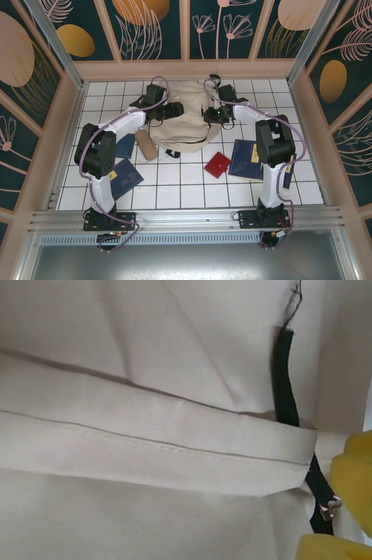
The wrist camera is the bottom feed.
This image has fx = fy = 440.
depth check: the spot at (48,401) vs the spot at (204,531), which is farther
The spot at (204,531).
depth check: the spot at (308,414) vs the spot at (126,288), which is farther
The spot at (308,414).
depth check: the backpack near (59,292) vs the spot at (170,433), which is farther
The spot at (170,433).
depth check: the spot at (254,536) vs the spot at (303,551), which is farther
The spot at (254,536).
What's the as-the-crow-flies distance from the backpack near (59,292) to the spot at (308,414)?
Around 15.4 centimetres.
